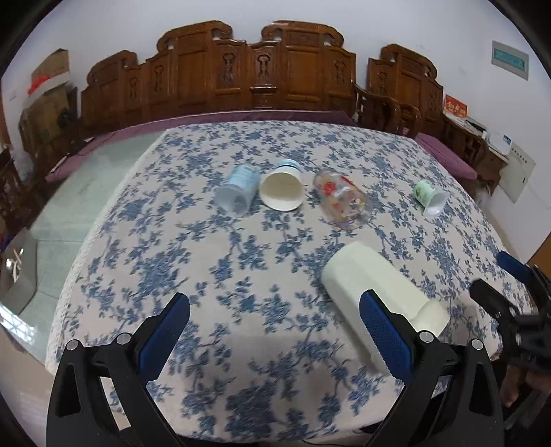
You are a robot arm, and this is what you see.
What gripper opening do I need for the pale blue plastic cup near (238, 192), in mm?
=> 51
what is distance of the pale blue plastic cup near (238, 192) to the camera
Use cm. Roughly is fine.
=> 31
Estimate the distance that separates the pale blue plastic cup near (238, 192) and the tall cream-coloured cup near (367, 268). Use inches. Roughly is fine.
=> 8
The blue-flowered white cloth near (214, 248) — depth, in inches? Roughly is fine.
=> 11
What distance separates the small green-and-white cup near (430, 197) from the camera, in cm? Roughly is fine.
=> 34
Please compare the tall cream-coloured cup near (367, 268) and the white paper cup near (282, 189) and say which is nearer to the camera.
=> tall cream-coloured cup
